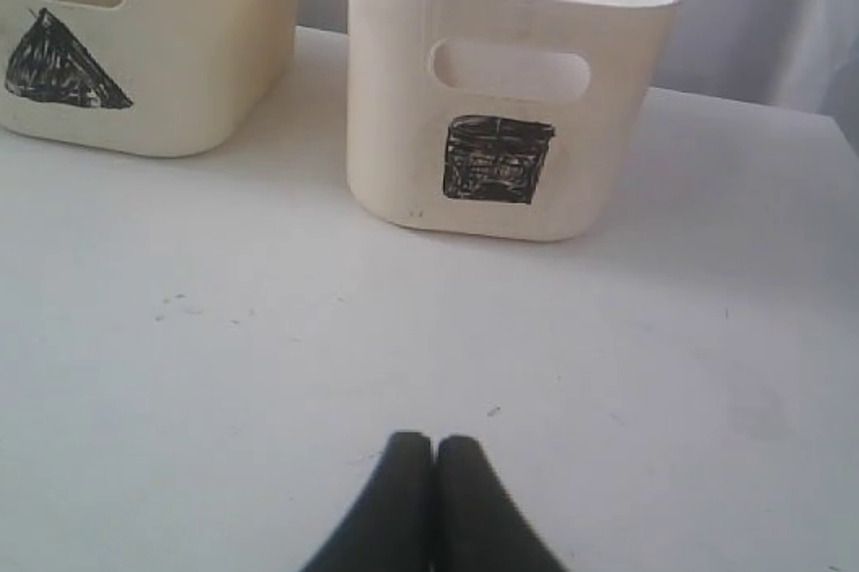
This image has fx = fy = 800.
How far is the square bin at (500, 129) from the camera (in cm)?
43.1
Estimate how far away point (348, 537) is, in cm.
8.8
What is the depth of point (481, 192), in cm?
45.0
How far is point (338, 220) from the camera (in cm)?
50.0
